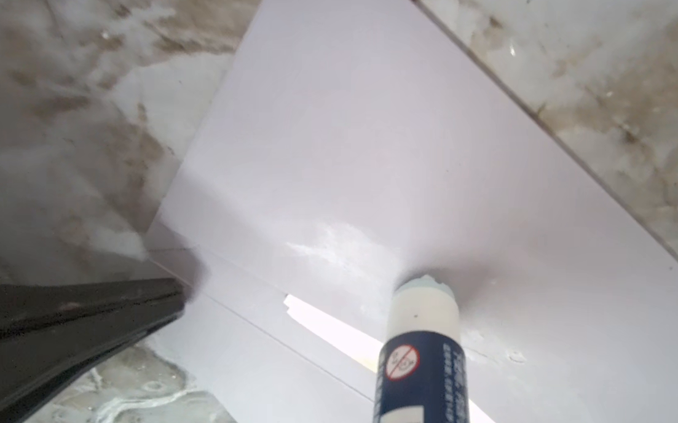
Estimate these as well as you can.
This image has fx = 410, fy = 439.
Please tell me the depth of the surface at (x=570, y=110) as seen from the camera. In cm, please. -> Roughly 10.5 cm.
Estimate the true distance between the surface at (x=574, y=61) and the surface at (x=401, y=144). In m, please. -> Roughly 0.050 m.
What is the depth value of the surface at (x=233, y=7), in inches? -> Roughly 4.6 in.
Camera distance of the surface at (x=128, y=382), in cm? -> Roughly 17.9 cm.
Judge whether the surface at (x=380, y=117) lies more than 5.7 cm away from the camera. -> Yes.
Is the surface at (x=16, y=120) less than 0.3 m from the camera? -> Yes.
